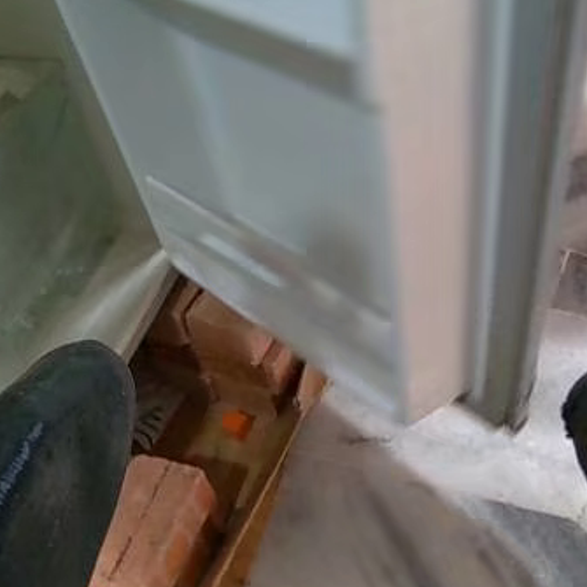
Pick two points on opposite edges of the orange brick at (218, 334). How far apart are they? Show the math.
Actual span ≈ 11.0 cm
Endpoints: (186, 313), (259, 361)
Span in the image = sqrt((259 - 186)^2 + (361 - 313)^2) = 87 px
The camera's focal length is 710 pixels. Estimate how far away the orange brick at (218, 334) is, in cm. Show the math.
Distance from the camera = focal length * actual span / span in the image = 710 * 11.0 / 87 = 89.8 cm
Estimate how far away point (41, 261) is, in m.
0.78
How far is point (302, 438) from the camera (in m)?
0.99
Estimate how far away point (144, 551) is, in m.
0.80
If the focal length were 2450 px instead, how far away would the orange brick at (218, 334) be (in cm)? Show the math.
Distance from the camera = focal length * actual span / span in the image = 2450 * 11.0 / 87 = 309.8 cm
